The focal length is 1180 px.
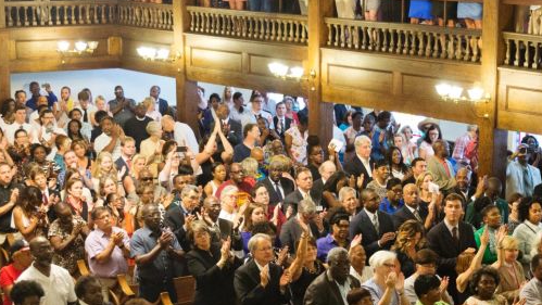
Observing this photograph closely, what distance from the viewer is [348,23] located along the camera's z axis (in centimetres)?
1614

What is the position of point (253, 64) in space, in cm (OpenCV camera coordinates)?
(-26, -132, 1788)

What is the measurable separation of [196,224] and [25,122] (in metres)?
7.32

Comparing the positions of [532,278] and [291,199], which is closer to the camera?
[532,278]

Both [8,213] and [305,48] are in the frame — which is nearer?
[8,213]

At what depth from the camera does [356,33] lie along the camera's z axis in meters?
16.0

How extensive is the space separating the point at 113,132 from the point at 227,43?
3.22 metres

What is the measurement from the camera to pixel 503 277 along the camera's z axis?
390 inches

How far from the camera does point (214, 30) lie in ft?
61.4

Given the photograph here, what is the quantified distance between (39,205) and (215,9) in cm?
767

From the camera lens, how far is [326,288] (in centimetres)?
857

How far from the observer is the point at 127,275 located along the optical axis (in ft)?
35.0

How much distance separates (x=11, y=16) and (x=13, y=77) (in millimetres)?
3327

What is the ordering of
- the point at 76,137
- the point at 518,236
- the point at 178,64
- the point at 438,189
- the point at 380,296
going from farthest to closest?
the point at 178,64 → the point at 76,137 → the point at 438,189 → the point at 518,236 → the point at 380,296

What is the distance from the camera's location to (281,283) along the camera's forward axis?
30.6ft

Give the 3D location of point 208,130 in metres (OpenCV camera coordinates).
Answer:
(-0.98, -0.34, 18.60)

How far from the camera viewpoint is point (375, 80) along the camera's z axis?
15793mm

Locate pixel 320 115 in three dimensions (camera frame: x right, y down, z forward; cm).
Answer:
(71, -52, 1681)

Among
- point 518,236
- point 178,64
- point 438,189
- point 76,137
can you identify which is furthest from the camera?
point 178,64

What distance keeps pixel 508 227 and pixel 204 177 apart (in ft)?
18.0

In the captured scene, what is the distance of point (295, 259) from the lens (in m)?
9.44

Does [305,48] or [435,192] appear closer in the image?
[435,192]

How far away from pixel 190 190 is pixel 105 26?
32.9 ft
